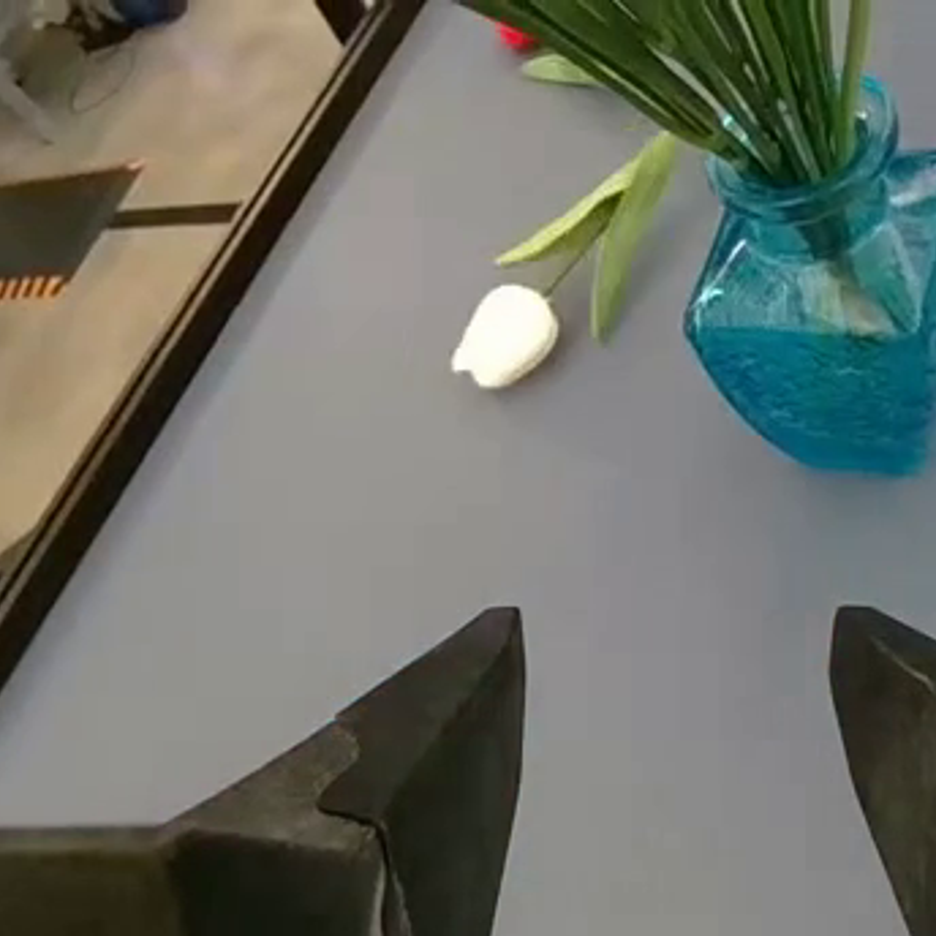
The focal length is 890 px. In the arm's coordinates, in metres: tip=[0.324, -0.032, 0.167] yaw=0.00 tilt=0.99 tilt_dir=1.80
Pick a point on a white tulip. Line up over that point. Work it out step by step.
White tulip: pixel (512, 327)
Spot straight below the gripper: (841, 900)
Gap right in the picture ≈ -0.103 m
Gap up in the picture ≈ 0.235 m
Picture right, in the arm's axes = (cos(yaw), sin(yaw)) = (cos(0.00), sin(0.00)) = (1.000, 0.000)
Picture up, in the arm's axes = (-sin(yaw), cos(yaw)) = (0.000, 1.000)
Move = gap right × picture right + gap up × picture up = -0.103 × (1.000, 0.000) + 0.235 × (0.000, 1.000) = (-0.103, 0.235) m
Goal = tip + move = (0.324, -0.032) + (-0.103, 0.235) = (0.221, 0.203) m
Distance to move = √((-0.103)² + 0.235²) = 0.257 m
Already lined up (within 0.02 m)? 0.257 ≥ 0.02, so no
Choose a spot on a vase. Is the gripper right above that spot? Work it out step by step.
Vase: pixel (825, 303)
Spot straight below the gripper: (841, 900)
Gap right in the picture ≈ 0.027 m
Gap up in the picture ≈ 0.120 m
Picture right, in the arm's axes = (cos(yaw), sin(yaw)) = (cos(0.00), sin(0.00)) = (1.000, 0.000)
Picture up, in the arm's axes = (-sin(yaw), cos(yaw)) = (0.000, 1.000)
Move = gap right × picture right + gap up × picture up = 0.027 × (1.000, 0.000) + 0.120 × (0.000, 1.000) = (0.027, 0.120) m
Goal = tip + move = (0.324, -0.032) + (0.027, 0.120) = (0.351, 0.088) m
Distance to move = √(0.027² + 0.120²) = 0.123 m
Lined up (within 0.02 m)? 0.123 ≥ 0.02, so no
